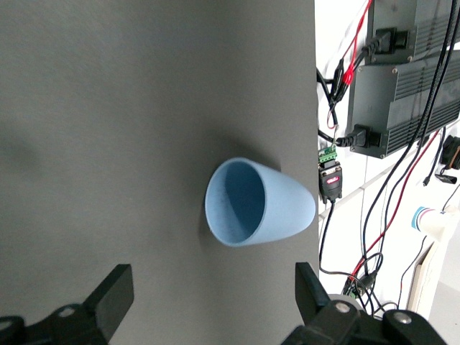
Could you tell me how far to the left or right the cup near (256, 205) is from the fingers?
0.037 meters to the right.
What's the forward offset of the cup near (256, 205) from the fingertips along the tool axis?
0.156 meters.
